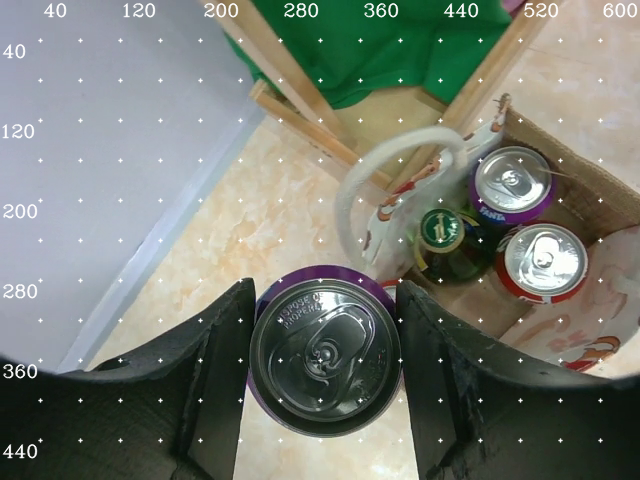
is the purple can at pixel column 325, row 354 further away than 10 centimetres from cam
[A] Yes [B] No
A

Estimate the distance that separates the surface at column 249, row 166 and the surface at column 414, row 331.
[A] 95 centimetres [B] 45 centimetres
B

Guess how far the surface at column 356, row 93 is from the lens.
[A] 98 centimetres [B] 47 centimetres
B

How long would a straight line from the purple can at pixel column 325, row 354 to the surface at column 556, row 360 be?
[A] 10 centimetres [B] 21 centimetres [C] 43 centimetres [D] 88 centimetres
B

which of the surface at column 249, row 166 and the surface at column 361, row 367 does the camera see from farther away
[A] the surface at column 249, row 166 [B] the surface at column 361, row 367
A

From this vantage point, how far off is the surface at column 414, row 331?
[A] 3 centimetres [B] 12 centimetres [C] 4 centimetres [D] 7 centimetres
B

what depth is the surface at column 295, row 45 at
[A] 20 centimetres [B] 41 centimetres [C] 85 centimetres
B

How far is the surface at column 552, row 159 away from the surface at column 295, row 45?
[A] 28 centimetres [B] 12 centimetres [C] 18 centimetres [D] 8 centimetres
A

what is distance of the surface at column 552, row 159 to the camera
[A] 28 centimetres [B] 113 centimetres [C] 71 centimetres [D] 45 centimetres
A

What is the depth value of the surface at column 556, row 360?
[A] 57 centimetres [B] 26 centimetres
B

